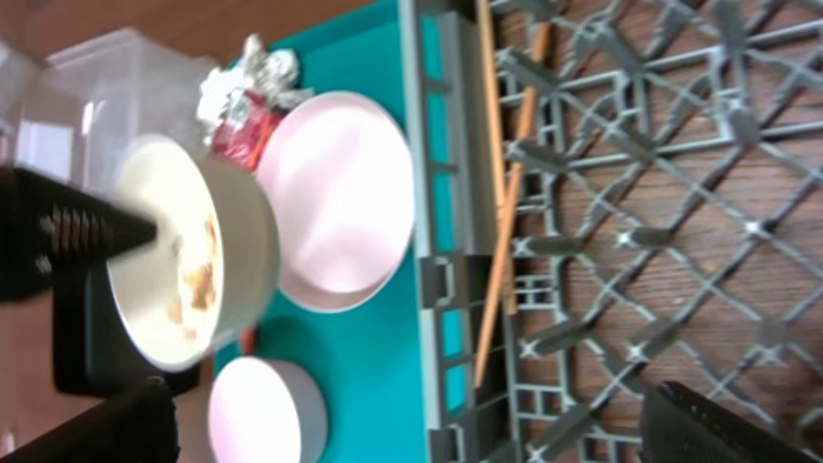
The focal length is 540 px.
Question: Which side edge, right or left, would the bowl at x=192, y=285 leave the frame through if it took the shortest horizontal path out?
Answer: left

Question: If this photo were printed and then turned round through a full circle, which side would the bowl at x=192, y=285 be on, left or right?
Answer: left

